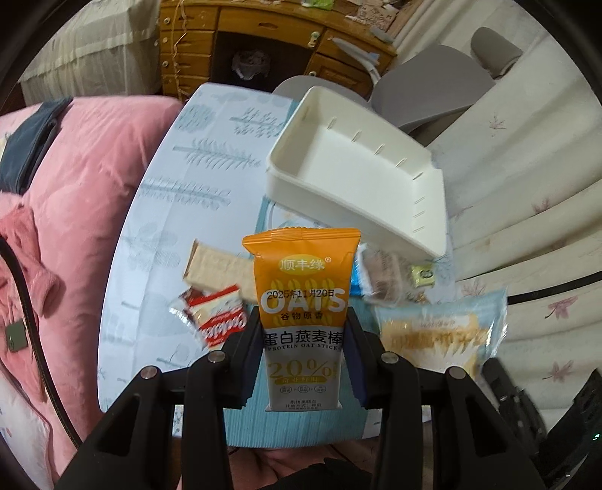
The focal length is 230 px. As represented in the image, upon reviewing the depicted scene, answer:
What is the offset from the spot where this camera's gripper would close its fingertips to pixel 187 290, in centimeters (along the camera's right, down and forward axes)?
(-15.1, 1.1, 15.5)

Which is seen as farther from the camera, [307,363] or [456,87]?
[456,87]

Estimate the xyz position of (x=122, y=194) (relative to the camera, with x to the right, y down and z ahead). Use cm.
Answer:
(-42.5, -14.8, 42.3)

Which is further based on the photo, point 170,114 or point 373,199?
point 170,114

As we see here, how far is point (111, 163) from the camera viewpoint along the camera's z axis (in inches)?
15.66

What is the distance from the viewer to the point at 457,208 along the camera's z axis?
0.489 meters

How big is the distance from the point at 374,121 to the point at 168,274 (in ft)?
1.490

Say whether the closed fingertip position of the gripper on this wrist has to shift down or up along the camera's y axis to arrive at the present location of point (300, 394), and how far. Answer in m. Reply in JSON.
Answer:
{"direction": "down", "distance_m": 0.043}

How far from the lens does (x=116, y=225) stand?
0.415 meters

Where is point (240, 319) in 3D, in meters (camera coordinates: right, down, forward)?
(-0.075, 0.080, 0.277)

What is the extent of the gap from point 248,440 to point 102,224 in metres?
0.520

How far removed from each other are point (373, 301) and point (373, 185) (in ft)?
0.808

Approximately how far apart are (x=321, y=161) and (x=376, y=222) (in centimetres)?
18.0

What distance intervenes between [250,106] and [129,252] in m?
0.362

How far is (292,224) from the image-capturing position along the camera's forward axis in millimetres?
360

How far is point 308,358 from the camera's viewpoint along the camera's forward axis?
0.358 ft

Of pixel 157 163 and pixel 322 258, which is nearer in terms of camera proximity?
pixel 322 258

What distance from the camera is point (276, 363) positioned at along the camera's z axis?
11.2 cm

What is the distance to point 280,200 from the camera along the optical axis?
345 millimetres

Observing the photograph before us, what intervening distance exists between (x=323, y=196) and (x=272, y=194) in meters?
0.082

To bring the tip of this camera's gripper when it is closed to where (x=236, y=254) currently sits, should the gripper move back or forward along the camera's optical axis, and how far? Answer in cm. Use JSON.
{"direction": "forward", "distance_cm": 19.0}

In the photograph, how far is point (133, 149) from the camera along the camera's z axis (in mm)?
427

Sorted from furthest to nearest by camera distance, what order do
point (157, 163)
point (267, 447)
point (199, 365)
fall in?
point (157, 163) → point (267, 447) → point (199, 365)

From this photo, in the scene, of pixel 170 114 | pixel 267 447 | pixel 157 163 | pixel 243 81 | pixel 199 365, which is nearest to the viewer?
pixel 199 365

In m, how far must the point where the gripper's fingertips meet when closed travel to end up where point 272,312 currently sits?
0.030

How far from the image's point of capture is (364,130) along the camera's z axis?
41.9cm

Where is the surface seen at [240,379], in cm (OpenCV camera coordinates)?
(-2.1, 4.3, 7.1)
